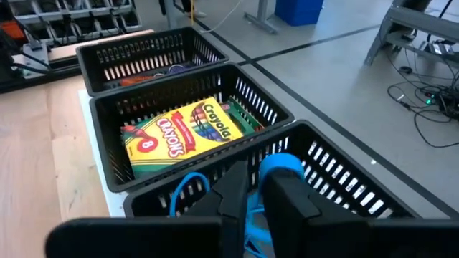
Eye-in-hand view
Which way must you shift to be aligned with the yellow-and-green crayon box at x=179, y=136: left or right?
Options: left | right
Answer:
left
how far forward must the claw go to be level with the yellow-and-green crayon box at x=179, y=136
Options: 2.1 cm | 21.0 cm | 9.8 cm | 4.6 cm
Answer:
9.8 cm
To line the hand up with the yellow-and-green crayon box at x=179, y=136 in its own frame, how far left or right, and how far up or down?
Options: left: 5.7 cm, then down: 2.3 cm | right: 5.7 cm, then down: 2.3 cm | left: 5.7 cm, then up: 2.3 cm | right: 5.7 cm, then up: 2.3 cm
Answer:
left: 5.7 cm, then down: 2.3 cm
